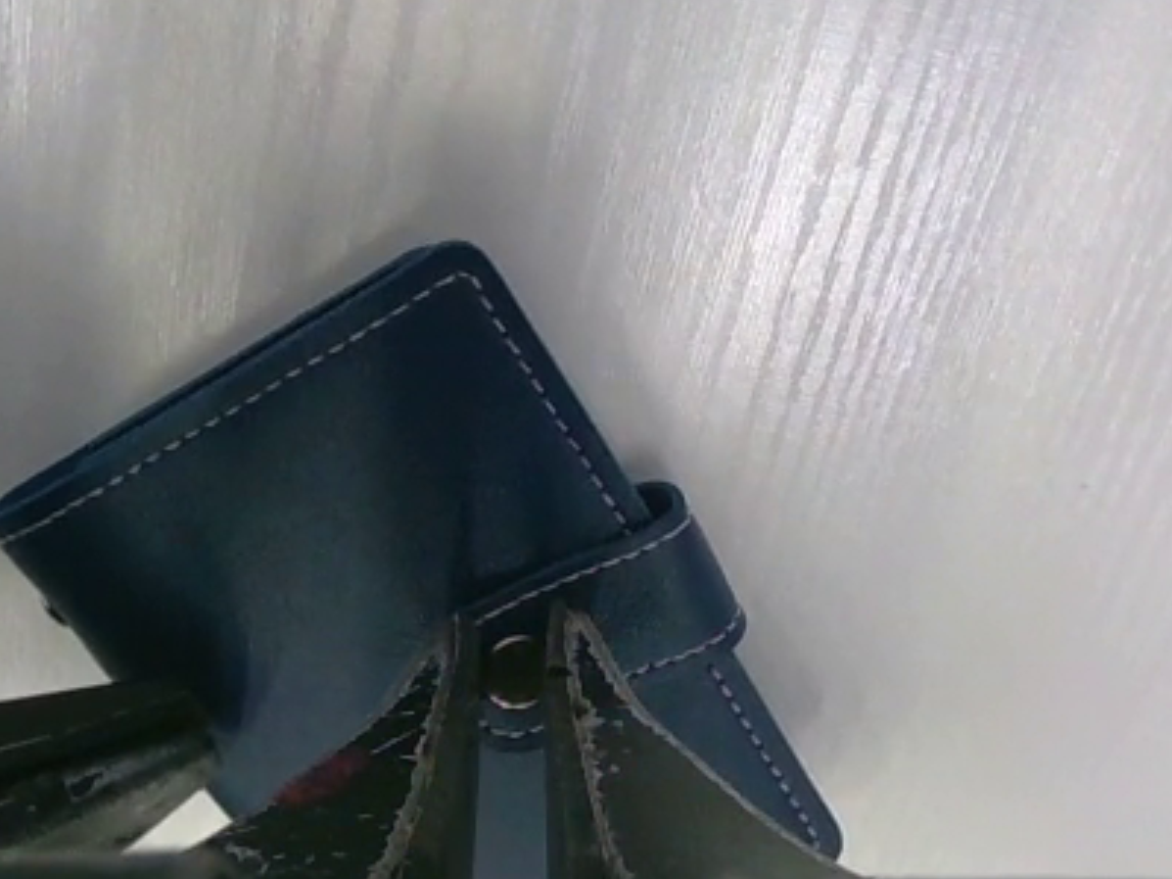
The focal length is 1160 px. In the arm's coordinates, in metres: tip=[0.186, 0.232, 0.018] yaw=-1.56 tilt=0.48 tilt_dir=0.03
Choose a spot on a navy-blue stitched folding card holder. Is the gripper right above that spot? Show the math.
Navy-blue stitched folding card holder: at (389, 471)
Going straight down, the gripper lands at: (516, 599)
Offset right in the picture ≈ -0.016 m
Offset up in the picture ≈ 0.023 m
Picture right, in the arm's axes = (cos(yaw), sin(yaw)) = (cos(-1.56), sin(-1.56)) = (0.011, -1.000)
Picture up, in the arm's axes = (-sin(yaw), cos(yaw)) = (1.000, 0.011)
Move = offset right × picture right + offset up × picture up = -0.016 × (0.011, -1.000) + 0.023 × (1.000, 0.011) = (0.023, 0.016) m
Target = tip + move = (0.186, 0.232) + (0.023, 0.016) = (0.209, 0.248) m
Distance to move = √(0.023² + 0.016²) = 0.028 m
Lined up (within 0.02 m)? 0.028 ≥ 0.02, so no
